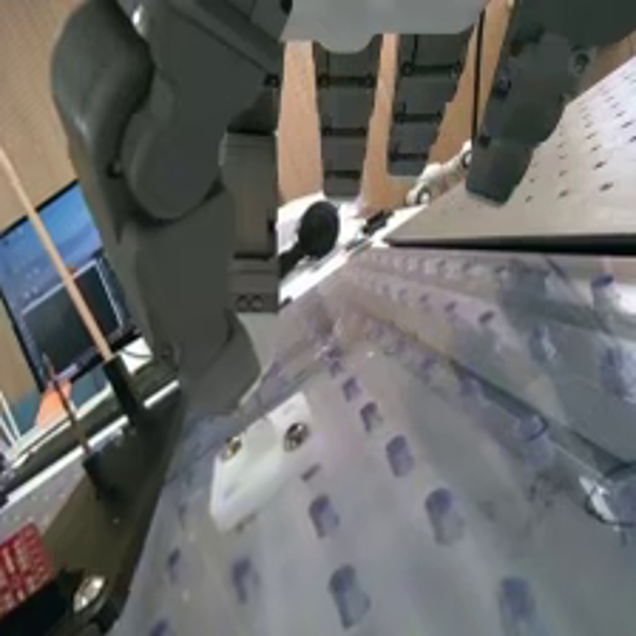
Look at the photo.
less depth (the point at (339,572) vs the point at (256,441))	the point at (339,572)
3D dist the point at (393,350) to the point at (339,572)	85 millimetres
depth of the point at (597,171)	200 millimetres
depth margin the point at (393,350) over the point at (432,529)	79 millimetres
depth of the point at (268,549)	104 millimetres
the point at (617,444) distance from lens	74 millimetres
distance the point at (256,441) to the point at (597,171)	198 millimetres
